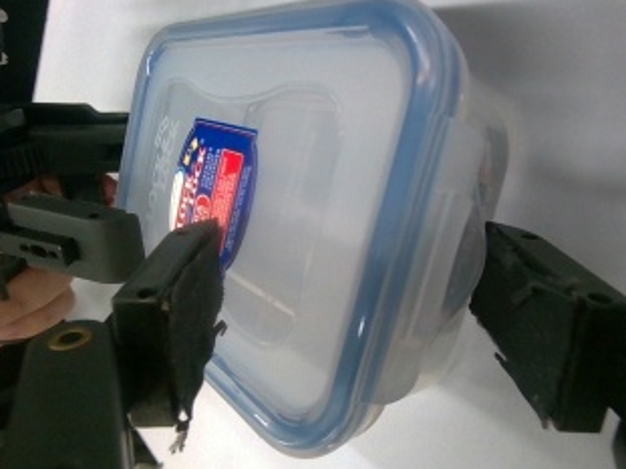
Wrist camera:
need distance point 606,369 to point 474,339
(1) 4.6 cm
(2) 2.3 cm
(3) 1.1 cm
(1) 4.6 cm
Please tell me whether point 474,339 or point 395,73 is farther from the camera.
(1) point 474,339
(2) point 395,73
(1) point 474,339
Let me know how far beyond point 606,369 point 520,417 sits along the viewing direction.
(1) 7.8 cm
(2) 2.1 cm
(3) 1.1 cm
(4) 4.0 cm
(4) 4.0 cm
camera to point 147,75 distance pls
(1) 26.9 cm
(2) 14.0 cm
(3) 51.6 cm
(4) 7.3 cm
(2) 14.0 cm
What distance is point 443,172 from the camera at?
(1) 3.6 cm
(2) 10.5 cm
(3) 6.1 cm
(3) 6.1 cm
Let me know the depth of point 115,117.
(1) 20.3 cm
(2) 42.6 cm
(1) 20.3 cm
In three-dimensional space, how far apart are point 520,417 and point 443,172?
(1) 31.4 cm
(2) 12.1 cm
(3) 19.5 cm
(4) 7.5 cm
(4) 7.5 cm
